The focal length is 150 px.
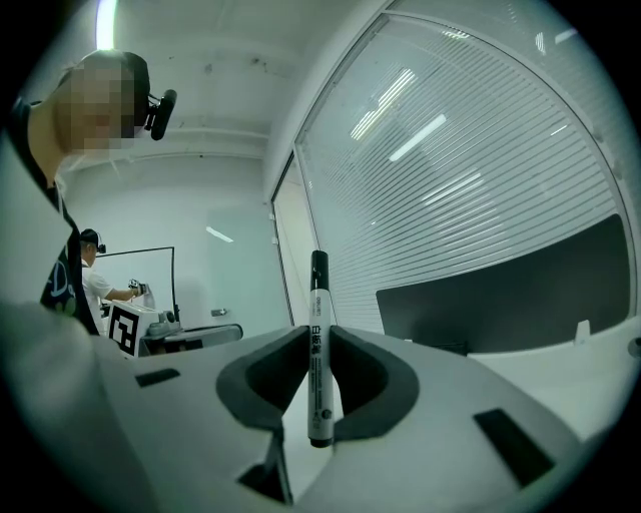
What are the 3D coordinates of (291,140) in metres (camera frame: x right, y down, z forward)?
(-0.255, -1.042, 1.193)

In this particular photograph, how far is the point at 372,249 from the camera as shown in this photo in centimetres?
62.8

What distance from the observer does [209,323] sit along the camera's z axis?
136.3 cm

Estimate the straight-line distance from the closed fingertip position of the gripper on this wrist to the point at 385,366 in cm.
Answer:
6.2

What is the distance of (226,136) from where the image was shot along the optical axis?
69.23 inches

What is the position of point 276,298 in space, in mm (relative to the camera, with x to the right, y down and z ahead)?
(-496, 516, 1680)

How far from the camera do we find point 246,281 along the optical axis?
1625mm

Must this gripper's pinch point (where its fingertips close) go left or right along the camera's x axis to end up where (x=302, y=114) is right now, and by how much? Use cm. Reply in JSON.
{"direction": "left", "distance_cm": 13.8}

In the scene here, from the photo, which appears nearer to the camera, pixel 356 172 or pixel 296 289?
pixel 356 172

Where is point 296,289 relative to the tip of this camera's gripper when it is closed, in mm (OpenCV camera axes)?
(-245, 340, 1534)

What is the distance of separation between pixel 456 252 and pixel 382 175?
1.312ft

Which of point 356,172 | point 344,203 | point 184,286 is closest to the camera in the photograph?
point 356,172

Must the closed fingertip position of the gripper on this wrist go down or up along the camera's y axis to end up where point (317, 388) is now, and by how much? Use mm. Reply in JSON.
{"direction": "down", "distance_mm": 39}

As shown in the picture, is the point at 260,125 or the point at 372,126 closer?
the point at 372,126

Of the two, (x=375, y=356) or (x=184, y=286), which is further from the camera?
(x=184, y=286)

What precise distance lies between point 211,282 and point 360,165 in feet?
5.92

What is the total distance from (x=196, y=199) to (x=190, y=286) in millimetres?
1127

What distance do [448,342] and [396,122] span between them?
79.9cm

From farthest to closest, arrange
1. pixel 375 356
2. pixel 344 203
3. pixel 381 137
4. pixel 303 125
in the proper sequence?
pixel 303 125
pixel 344 203
pixel 381 137
pixel 375 356

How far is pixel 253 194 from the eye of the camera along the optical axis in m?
1.92

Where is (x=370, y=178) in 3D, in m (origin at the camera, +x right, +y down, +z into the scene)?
(0.221, -0.329, 0.605)

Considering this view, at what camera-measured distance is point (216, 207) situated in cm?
170.4

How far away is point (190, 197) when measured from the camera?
1.60 metres

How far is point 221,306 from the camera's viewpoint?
4.802ft

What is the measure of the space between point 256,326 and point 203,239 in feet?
3.93

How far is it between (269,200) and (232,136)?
4.225ft

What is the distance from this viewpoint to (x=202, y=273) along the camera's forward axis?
4.830 feet
